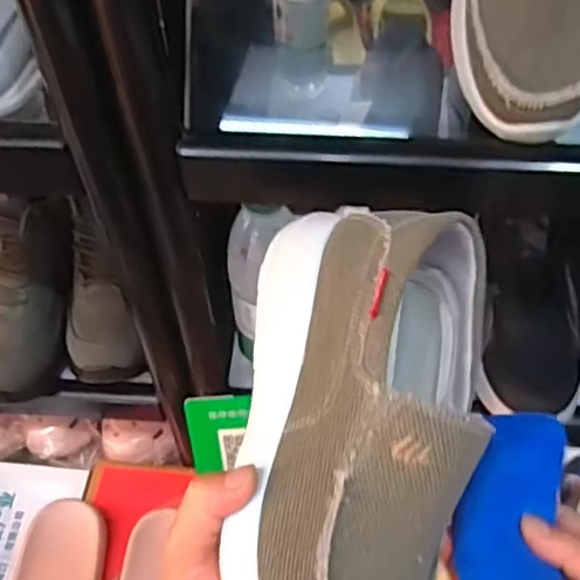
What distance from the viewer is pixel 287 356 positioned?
0.331 m

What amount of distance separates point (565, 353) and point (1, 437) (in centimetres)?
61.2

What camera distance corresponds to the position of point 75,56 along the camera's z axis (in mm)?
389

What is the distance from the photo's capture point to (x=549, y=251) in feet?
2.066

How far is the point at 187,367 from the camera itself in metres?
0.594

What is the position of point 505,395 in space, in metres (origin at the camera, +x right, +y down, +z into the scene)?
(0.196, 0.098, 0.599)

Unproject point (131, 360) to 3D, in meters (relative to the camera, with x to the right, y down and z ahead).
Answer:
(-0.146, 0.068, 0.617)

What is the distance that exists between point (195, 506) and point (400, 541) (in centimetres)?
9.4

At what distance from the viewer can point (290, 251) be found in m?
0.358

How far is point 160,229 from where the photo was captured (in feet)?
1.542

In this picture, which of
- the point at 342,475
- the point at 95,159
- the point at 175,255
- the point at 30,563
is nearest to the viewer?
the point at 342,475

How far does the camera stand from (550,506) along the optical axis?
337 mm

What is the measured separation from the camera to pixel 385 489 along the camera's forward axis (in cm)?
28.2

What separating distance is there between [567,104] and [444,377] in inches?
6.74

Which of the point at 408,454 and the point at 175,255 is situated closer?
the point at 408,454

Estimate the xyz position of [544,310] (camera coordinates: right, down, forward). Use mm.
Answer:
(234, 23, 621)

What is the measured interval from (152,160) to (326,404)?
20.6 centimetres

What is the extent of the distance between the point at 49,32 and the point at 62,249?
1.038 feet

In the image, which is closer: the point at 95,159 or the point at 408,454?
the point at 408,454

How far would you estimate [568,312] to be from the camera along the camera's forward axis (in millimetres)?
635

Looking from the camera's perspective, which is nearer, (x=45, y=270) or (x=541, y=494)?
(x=541, y=494)

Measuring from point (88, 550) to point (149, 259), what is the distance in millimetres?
331

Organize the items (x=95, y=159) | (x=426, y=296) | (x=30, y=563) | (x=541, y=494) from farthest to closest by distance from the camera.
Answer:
(x=30, y=563) → (x=95, y=159) → (x=426, y=296) → (x=541, y=494)
